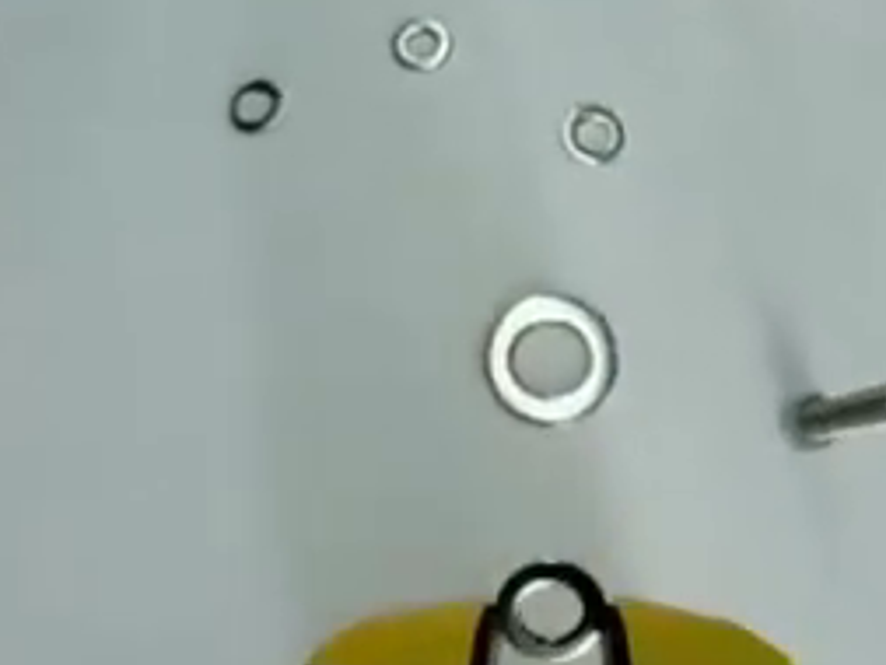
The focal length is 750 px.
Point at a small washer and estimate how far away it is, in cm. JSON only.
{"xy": [544, 309], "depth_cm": 20.4}
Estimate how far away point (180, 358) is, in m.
0.200
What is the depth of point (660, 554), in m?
0.186
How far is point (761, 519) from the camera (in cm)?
18.8
